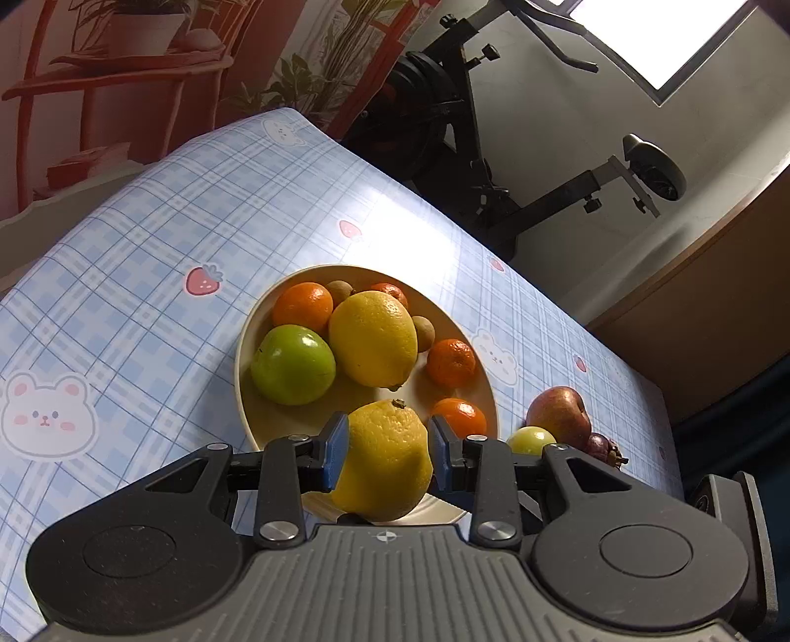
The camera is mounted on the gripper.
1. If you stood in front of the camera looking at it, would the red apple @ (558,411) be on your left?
yes
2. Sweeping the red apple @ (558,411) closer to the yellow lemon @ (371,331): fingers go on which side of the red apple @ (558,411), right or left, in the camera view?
right
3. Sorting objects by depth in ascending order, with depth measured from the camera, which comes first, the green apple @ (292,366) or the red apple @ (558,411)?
the green apple
